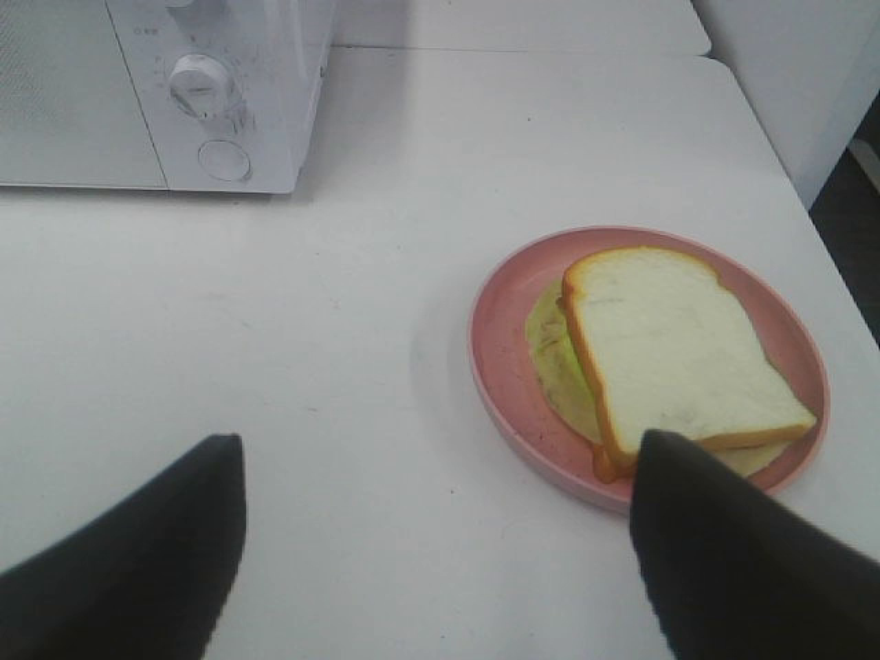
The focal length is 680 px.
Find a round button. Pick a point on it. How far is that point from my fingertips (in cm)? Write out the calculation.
Where the fingertips would meet: pixel (440, 481), depth ≈ 12.0 cm
Round button: pixel (223, 161), depth ≈ 49.0 cm
Forward = object depth - fingertip depth = 49.0 - 12.0 = 37.0 cm
Right of the fingertips ≈ -15.4 cm
Down from the fingertips ≈ -13.2 cm
Total distance = √(forward² + right² + down²) = √(37.0² + (-15.4)² + (-13.2)²) = 42.2 cm
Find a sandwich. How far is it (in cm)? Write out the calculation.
Pixel: (681, 351)
Edge pixels: (572, 428), (746, 314)
Apparent size = √((746 - 572)² + (428 - 314)²) = 208 px
Physical size ≈ 12.4 cm
Depth = focal length · physical size / apparent size = 680 · 12.4 / 208 = 40.5 cm
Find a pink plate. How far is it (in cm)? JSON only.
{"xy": [502, 378], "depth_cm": 41.6}
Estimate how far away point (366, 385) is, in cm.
42.3
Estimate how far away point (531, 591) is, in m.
0.34
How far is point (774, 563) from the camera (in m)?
0.08
